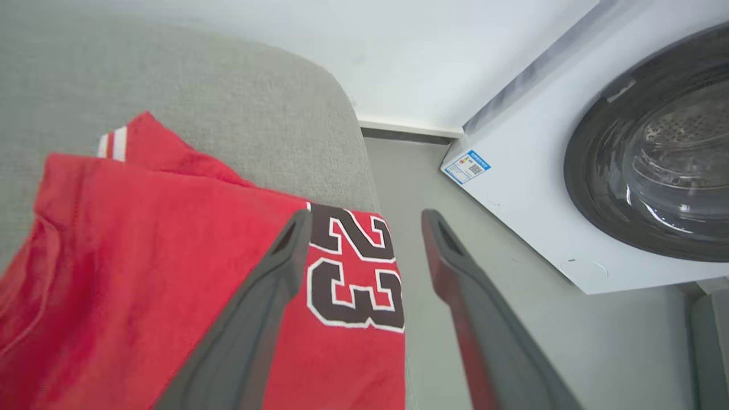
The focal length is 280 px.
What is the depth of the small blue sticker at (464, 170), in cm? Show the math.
Actual size ≈ 8.6 cm
Opposite edges: (454, 178), (481, 158)
Size in the image = √((481 − 454)² + (178 − 158)²) = 34 px
Distance = focal length × actual size ÷ size in the image = 280 × 8.6 ÷ 34 = 70.8 cm
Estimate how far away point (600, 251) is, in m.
0.723
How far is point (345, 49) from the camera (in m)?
0.490
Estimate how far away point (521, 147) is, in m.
0.624
